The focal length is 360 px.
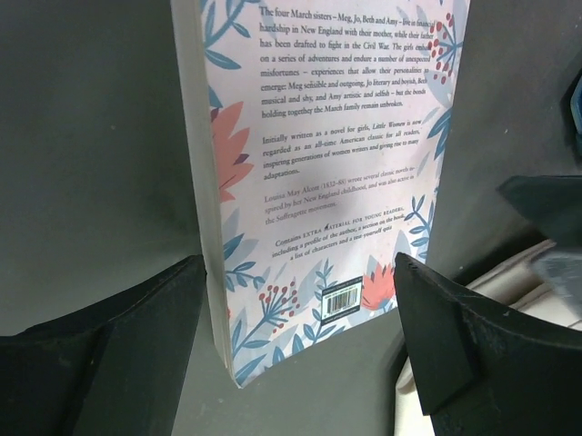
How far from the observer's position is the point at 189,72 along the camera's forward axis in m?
0.12

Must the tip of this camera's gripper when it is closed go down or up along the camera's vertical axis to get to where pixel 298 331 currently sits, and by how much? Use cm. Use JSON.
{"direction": "down", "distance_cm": 3.6}

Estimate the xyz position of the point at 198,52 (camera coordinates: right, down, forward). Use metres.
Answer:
(-0.031, -0.053, 0.112)

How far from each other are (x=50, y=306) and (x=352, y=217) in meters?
0.13

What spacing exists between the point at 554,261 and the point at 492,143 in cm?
12.0

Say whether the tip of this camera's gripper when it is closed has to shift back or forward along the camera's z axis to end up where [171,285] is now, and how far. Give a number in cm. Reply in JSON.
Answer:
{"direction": "back", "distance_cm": 3.7}

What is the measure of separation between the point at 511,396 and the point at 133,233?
0.445 feet

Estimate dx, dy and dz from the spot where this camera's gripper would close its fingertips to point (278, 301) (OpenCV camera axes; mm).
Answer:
(-9, 18, 12)

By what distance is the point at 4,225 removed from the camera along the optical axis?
0.12 metres

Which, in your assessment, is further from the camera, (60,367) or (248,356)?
(248,356)

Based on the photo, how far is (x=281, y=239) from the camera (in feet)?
0.49

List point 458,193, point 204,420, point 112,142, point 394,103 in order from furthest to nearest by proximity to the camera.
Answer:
point 458,193, point 204,420, point 394,103, point 112,142

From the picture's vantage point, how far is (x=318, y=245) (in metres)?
0.16

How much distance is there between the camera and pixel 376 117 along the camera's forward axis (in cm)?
15.4

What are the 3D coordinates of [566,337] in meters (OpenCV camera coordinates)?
(0.050, 0.022, 0.065)

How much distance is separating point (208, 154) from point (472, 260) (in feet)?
0.78

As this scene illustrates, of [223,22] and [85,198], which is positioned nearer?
[223,22]

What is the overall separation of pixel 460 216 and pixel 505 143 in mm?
59

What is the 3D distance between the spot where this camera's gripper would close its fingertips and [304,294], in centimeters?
2.6

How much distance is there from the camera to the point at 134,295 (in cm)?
9.9

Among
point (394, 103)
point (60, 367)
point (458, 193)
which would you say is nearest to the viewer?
point (60, 367)

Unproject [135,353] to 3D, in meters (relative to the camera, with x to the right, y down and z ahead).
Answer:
(-0.040, 0.034, 0.089)

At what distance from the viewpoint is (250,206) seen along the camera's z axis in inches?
5.35

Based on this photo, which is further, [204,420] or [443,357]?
[204,420]

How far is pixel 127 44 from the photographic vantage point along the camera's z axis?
0.12 meters

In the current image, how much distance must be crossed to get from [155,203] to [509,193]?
19.5 cm

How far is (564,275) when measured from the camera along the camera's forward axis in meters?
0.14
